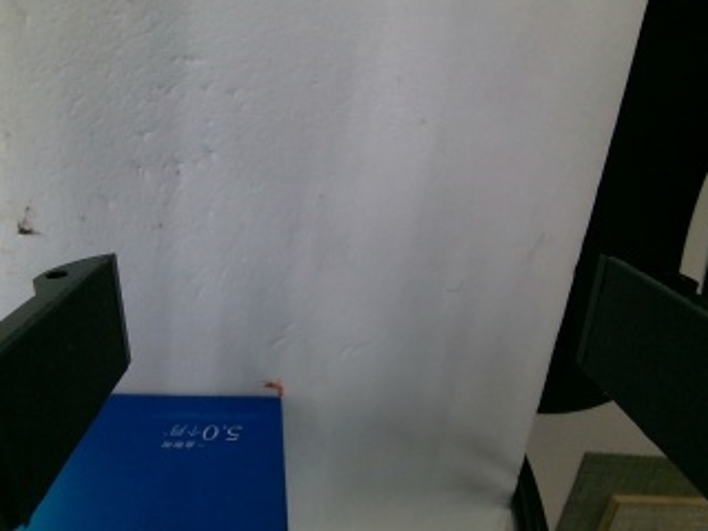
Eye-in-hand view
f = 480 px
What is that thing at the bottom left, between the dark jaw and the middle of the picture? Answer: It is a flat-looking blue item with pale printing on it, possibly a box.
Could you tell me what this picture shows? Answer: A gripper's two dark jaws reach over a scuffed white surface with a blue printed item on it, with dark and woven-looking things off to the right.
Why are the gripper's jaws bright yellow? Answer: They aren't yellow; they're dark, nearly black.
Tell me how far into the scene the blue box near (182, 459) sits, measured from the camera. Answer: 0.192 meters.
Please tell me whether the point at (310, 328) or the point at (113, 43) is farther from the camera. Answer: The point at (310, 328).
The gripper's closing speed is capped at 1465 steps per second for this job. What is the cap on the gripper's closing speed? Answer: The closing speed is capped at 1465 steps per second.
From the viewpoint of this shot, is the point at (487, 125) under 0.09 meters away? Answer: No.
